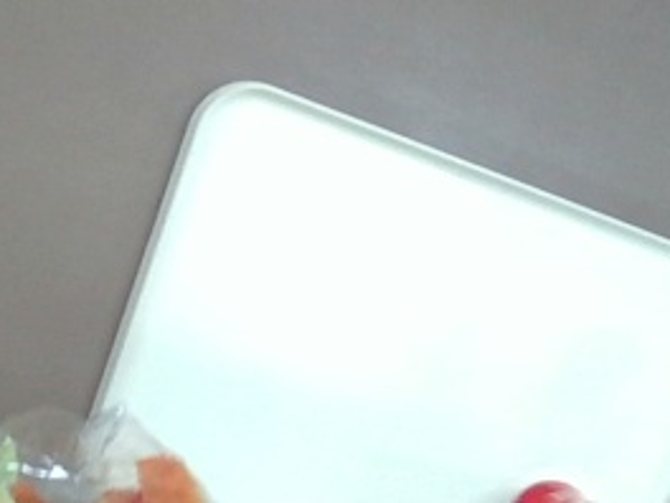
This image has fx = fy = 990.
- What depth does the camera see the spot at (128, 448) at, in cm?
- 17.4 centimetres.
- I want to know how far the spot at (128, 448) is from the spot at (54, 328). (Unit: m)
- 0.418 metres.
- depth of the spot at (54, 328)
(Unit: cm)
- 57.2 centimetres.
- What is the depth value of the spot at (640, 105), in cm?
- 63.4 centimetres.
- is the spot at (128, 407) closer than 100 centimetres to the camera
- Yes.
